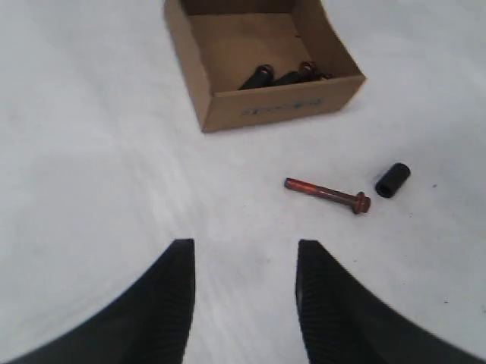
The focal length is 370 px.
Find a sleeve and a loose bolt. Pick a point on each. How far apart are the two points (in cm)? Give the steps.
Sleeve: pixel (392, 180), depth ≈ 33.2 cm
Loose bolt: pixel (326, 195), depth ≈ 31.5 cm
Gap in the image plane ≈ 6.3 cm
Depth gap = 33.2 − 31.5 = 1.7 cm
Distance = √(gap in the image plane² + depth gap²) = √(6.3² + 1.7²) = 6.5 cm
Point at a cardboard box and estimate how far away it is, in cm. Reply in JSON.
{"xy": [262, 106], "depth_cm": 32.4}
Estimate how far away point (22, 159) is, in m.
0.282
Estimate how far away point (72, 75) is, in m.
0.326
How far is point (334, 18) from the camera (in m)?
0.451
